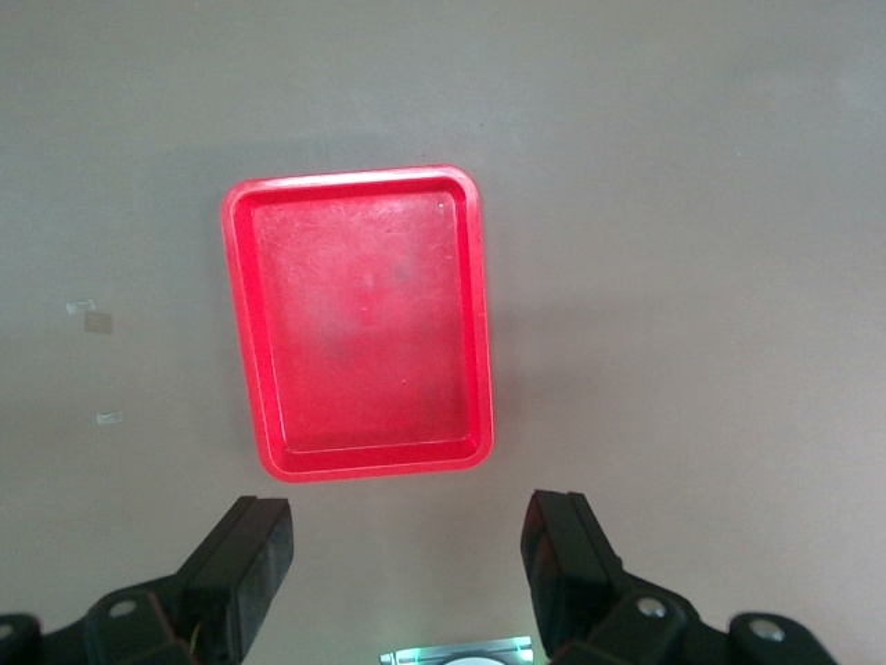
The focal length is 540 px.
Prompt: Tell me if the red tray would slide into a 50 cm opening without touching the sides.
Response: Yes.

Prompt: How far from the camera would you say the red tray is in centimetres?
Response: Estimated at 58.4 cm.

